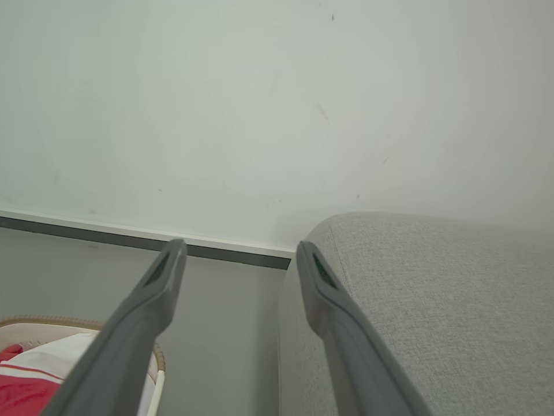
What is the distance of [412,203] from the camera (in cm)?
71.0

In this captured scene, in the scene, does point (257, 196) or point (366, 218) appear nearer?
point (366, 218)

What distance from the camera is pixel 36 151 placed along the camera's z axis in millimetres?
639

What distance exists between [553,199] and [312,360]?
756 millimetres

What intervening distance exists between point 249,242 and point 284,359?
405mm

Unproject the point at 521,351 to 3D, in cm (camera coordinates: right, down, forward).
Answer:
(19.9, 11.6, 23.2)

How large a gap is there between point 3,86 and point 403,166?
36.17 inches

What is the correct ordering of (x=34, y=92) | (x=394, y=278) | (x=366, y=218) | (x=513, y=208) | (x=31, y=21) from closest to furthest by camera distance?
(x=394, y=278)
(x=366, y=218)
(x=31, y=21)
(x=34, y=92)
(x=513, y=208)

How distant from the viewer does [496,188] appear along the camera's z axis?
0.69 meters

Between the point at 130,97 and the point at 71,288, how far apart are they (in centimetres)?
46.8

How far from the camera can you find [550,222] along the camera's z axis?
73.1 cm

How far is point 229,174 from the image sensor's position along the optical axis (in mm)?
673

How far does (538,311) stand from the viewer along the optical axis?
269 mm

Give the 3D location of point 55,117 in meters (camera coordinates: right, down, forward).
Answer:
(-0.510, -0.212, 0.603)

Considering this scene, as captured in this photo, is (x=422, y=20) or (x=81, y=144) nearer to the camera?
(x=422, y=20)

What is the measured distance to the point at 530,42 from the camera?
54.9 centimetres

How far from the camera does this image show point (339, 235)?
40.2 centimetres

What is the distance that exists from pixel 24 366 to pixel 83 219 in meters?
0.49

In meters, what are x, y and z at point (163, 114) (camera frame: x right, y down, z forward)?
(-0.249, -0.206, 0.605)

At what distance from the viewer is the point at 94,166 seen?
65.9 cm

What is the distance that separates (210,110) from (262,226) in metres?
0.31

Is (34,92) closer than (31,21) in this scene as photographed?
No

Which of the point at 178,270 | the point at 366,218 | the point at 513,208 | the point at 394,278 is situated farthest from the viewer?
the point at 513,208
